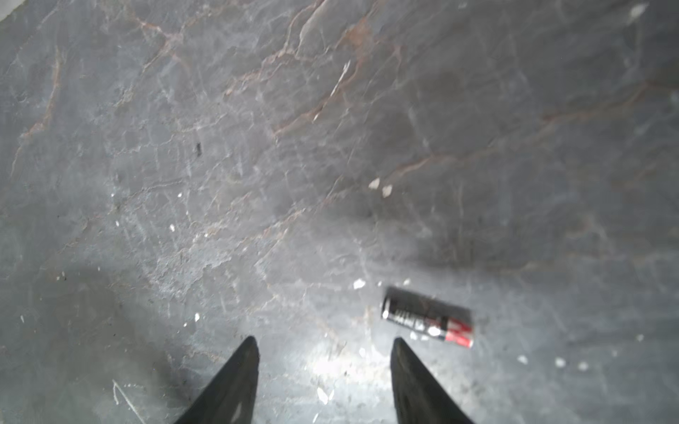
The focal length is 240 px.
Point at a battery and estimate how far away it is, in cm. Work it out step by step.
Position in the image: (423, 315)
Edges: (424, 334), (435, 300)
Apparent span = √((435 - 424)² + (334 - 300)²) = 36 px
Physical span ≈ 1.7 cm
Distance from the camera = focal length × physical span / apparent span = 240 × 1.7 / 36 = 11.3 cm
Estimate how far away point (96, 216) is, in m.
0.228
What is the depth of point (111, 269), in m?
0.227
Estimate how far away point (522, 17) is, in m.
0.099
